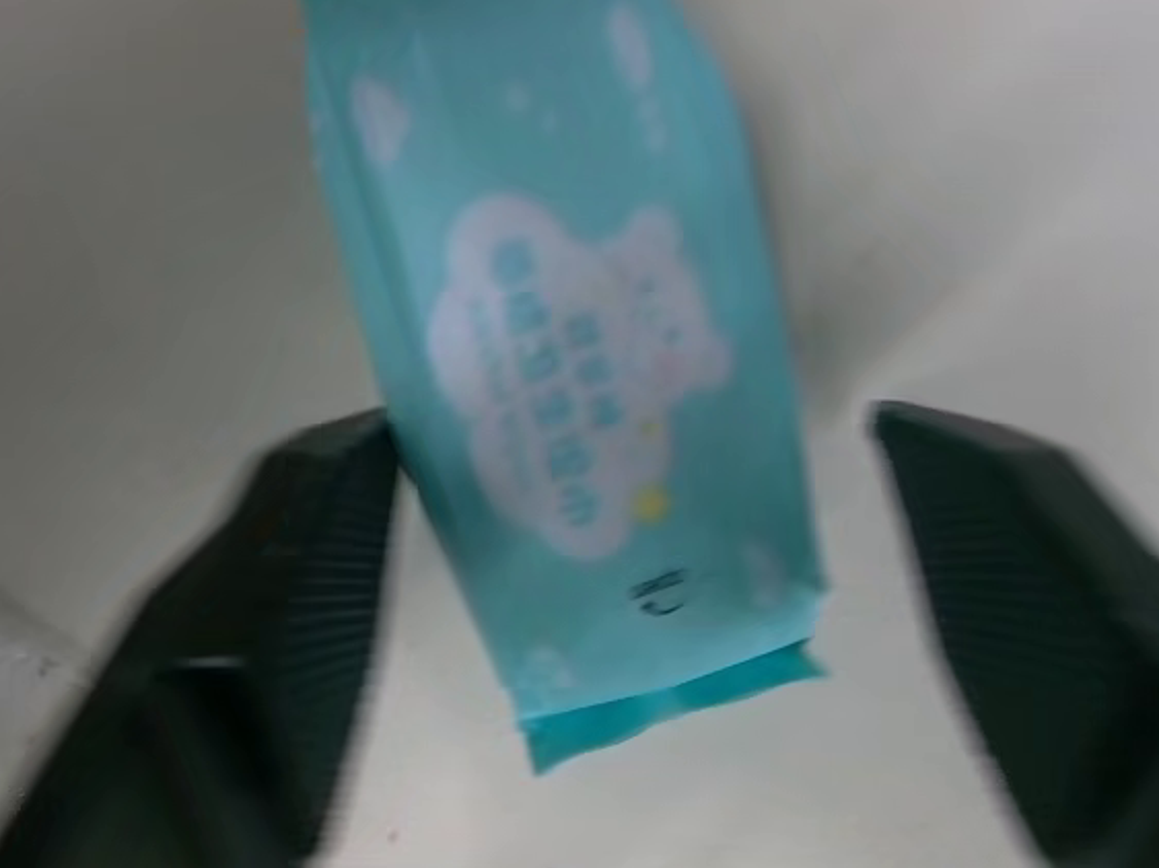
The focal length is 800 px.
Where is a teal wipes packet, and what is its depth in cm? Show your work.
Pixel: (575, 393)
Edge pixels: (377, 381), (773, 268)
Size in pixels = √((773 - 377)² + (381 - 268)²) = 412 px
Real size ≈ 4.4 cm
Depth = focal length × real size / size in pixels = 800 × 4.4 / 412 = 8.5 cm
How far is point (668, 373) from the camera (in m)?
0.083
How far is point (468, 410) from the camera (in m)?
0.083
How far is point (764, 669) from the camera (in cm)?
10.0
